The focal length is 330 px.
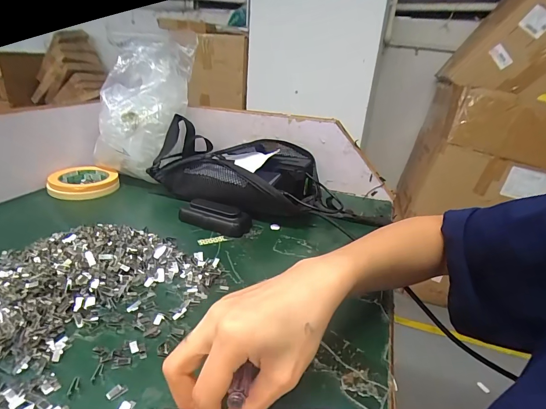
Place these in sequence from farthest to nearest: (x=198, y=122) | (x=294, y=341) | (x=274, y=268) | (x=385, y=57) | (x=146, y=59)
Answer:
(x=385, y=57)
(x=198, y=122)
(x=146, y=59)
(x=274, y=268)
(x=294, y=341)

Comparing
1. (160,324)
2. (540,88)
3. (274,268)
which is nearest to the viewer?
(160,324)

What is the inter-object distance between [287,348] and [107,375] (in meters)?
0.149

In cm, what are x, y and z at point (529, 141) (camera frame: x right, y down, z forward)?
(90.6, -22.4, 116.3)

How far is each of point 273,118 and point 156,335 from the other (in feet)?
1.414

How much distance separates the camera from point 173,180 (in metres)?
0.547

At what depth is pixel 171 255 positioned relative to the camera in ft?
1.273

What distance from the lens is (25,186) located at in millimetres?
561

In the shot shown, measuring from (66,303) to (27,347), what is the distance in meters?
0.049

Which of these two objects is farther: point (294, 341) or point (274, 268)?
point (274, 268)

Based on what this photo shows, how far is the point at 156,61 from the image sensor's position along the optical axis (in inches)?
21.43

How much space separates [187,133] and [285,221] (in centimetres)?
26.8

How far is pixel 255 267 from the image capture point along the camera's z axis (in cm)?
39.5

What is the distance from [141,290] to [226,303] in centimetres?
16.9

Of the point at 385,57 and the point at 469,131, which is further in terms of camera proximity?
the point at 385,57

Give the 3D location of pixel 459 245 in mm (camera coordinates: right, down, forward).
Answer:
(174, 39, 307)

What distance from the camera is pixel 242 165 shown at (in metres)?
0.580

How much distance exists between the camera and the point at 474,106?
119.0 centimetres

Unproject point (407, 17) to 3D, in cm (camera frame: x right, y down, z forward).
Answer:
(69.8, -96.8, 170.5)

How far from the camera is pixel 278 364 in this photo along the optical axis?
0.674 ft

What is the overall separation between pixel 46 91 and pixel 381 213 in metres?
2.114

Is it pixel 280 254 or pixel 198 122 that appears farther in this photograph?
pixel 198 122

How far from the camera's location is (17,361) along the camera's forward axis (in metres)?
0.257
